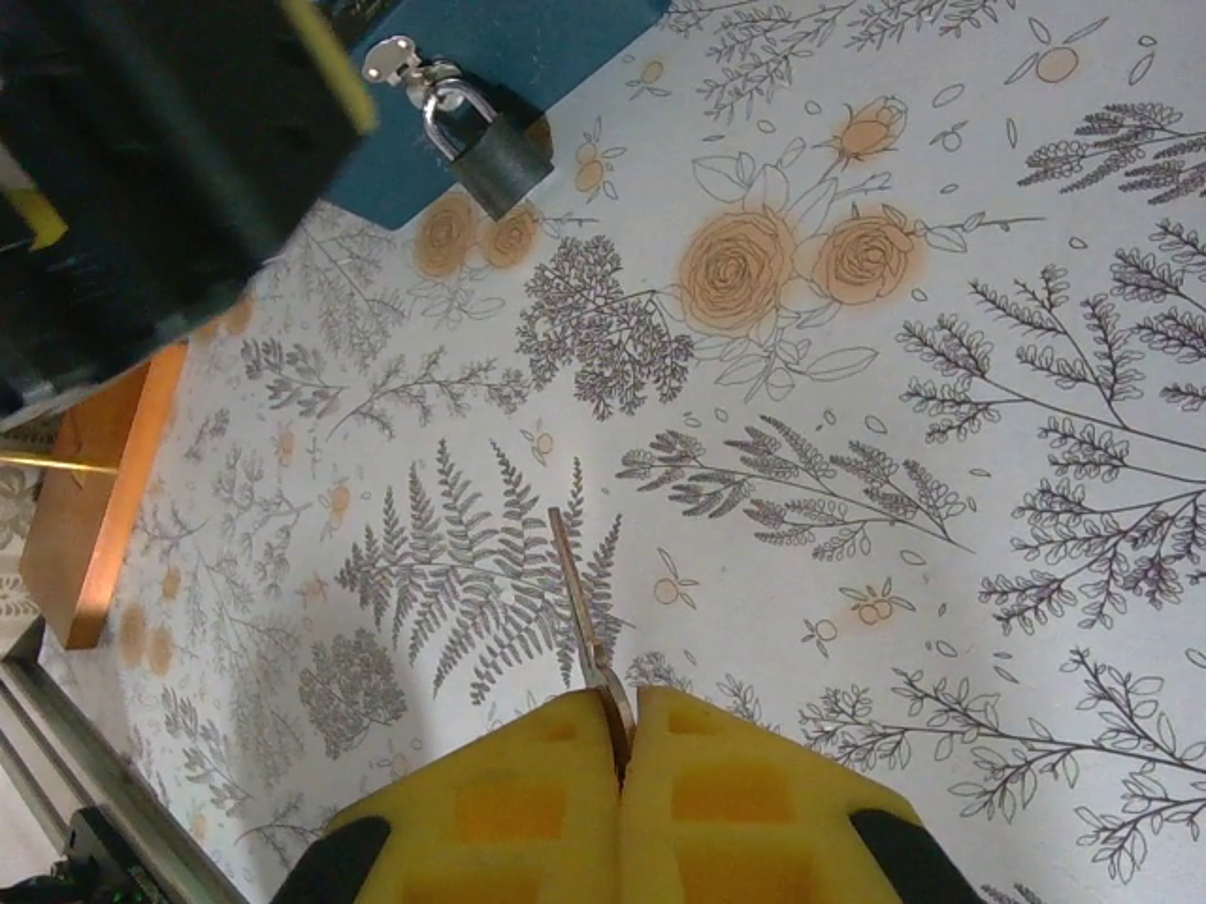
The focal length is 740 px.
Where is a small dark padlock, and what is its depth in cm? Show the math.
Position in the image: (504, 164)
Edges: (428, 94), (527, 193)
Size in pixels = sqrt((527 - 428)^2 + (193 - 94)^2) = 140 px
True size ≈ 5.0 cm
Depth = focal length * true size / size in pixels = 740 * 5.0 / 140 = 26.4 cm
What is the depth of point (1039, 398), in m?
0.179
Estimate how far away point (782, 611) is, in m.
0.210
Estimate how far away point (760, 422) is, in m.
0.222
